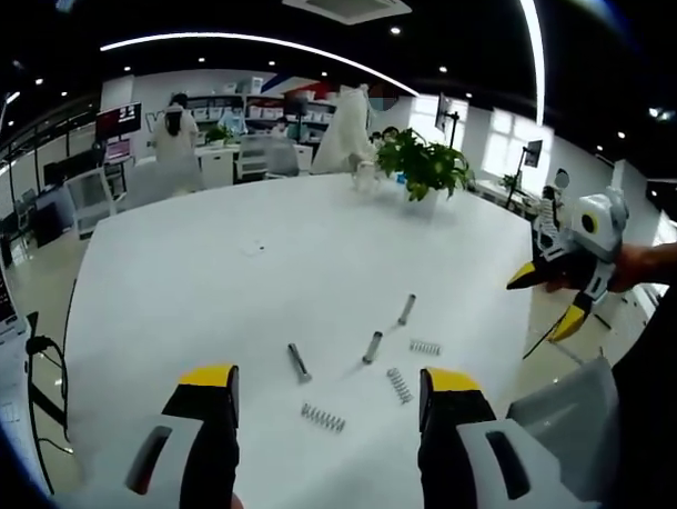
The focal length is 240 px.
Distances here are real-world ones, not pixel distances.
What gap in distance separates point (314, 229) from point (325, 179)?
682 mm

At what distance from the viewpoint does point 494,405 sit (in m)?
0.236

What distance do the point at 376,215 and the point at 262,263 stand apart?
49.0 cm

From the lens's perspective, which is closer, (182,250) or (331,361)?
(331,361)

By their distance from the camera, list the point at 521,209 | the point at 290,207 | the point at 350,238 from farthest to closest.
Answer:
the point at 521,209
the point at 290,207
the point at 350,238

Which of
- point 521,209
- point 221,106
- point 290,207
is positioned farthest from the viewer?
point 221,106

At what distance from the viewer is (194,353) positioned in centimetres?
26.3

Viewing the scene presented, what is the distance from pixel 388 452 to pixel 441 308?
0.298 meters

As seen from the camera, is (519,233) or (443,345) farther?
(519,233)

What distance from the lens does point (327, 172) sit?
156.3 centimetres

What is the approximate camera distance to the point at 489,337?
36.0cm

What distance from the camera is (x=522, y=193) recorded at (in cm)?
209.8

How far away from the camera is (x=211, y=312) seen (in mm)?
337

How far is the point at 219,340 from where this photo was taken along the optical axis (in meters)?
0.293

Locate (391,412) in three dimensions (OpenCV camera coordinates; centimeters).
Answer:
(6.6, 19.3, 23.6)

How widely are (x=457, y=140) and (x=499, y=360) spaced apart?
19.113ft

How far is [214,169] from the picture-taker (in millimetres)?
2434

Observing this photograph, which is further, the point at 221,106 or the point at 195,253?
the point at 221,106

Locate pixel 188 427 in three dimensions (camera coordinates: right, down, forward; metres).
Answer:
(-0.044, 0.050, 0.044)

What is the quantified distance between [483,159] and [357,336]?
565.8 centimetres

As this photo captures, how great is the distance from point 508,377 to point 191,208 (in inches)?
39.17

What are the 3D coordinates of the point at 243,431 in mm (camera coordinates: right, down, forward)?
(-104, 195, 189)

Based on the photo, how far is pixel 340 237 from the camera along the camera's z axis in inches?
24.81
